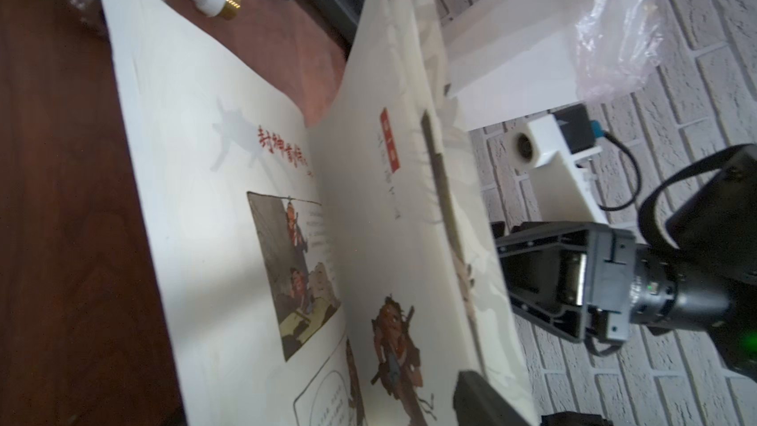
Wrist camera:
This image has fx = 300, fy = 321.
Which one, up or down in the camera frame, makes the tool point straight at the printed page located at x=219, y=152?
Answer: up
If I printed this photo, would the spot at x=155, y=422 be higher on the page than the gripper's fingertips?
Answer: no
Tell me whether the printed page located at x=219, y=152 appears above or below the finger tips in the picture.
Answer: above
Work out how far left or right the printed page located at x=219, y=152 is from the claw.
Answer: left: 48 millimeters
